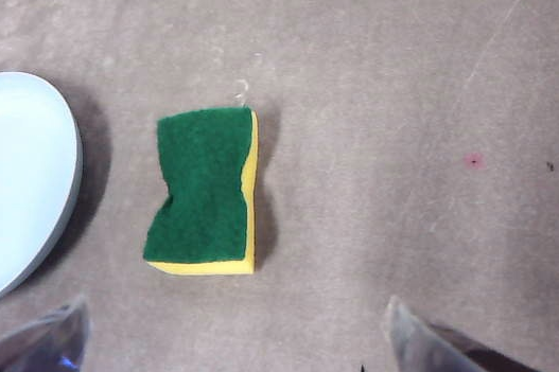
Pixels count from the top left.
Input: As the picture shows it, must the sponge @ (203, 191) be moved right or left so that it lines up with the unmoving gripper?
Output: Right.
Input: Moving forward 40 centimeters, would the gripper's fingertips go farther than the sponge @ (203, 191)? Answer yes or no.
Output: Yes.
